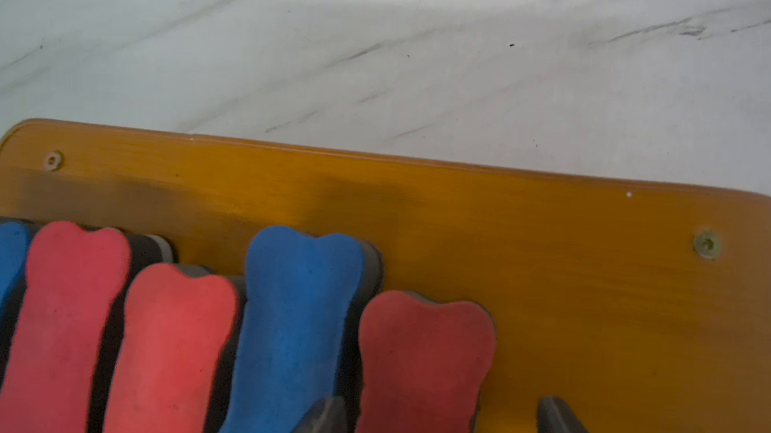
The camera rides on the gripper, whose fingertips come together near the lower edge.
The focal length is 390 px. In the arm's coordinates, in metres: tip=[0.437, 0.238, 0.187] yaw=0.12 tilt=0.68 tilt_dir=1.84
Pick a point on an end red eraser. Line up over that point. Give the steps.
End red eraser: at (421, 360)
Going straight down, the gripper lands at: (443, 413)
Error right in the image: about -0.006 m
Error up in the image: about 0.012 m
Image right, in the arm's axes = (cos(yaw), sin(yaw)) = (cos(0.12), sin(0.12)) = (0.993, 0.120)
Image up, in the arm's axes = (-sin(yaw), cos(yaw)) = (-0.120, 0.993)
Move = error right * image right + error up * image up = -0.006 * (0.993, 0.120) + 0.012 * (-0.120, 0.993) = (-0.007, 0.011) m
Target = tip + move = (0.437, 0.238) + (-0.007, 0.011) = (0.430, 0.249) m
Length of the move = sqrt((-0.007)^2 + 0.011^2) = 0.013 m
Lined up before the move (within 0.02 m)? 0.013 < 0.02, so yes
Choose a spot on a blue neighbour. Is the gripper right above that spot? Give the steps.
Blue neighbour: at (295, 331)
Going straight down, the gripper lands at: (443, 413)
Error right in the image: about -0.042 m
Error up in the image: about 0.018 m
Image right, in the arm's axes = (cos(yaw), sin(yaw)) = (cos(0.12), sin(0.12)) = (0.993, 0.120)
Image up, in the arm's axes = (-sin(yaw), cos(yaw)) = (-0.120, 0.993)
Move = error right * image right + error up * image up = -0.042 * (0.993, 0.120) + 0.018 * (-0.120, 0.993) = (-0.044, 0.013) m
Target = tip + move = (0.437, 0.238) + (-0.044, 0.013) = (0.393, 0.251) m
Length of the move = sqrt((-0.044)^2 + 0.013^2) = 0.046 m
Lined up (within 0.02 m)? 0.046 >= 0.02, so no
